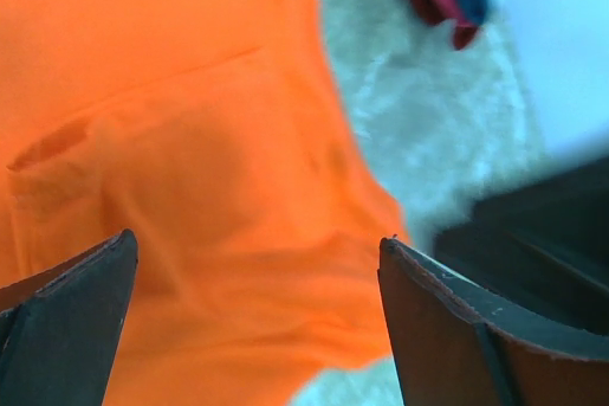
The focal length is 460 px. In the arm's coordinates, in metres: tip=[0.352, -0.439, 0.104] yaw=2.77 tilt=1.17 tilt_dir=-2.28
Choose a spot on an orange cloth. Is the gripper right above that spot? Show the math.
Orange cloth: at (142, 39)
Going straight down, the gripper lands at: (149, 251)
Error right in the picture ≈ -0.012 m
Error up in the picture ≈ 0.100 m
Picture right, in the arm's axes = (cos(yaw), sin(yaw)) = (cos(2.77), sin(2.77)) = (-0.932, 0.363)
Picture up, in the arm's axes = (-sin(yaw), cos(yaw)) = (-0.363, -0.932)
Move = error right · picture right + error up · picture up = -0.012 · (-0.932, 0.363) + 0.100 · (-0.363, -0.932) = (-0.025, -0.098) m
Target = tip + move = (0.352, -0.439) + (-0.025, -0.098) = (0.327, -0.537) m
Length of the move = √((-0.025)² + (-0.098)²) = 0.101 m
Lined up (within 0.02 m)? 0.101 ≥ 0.02, so no
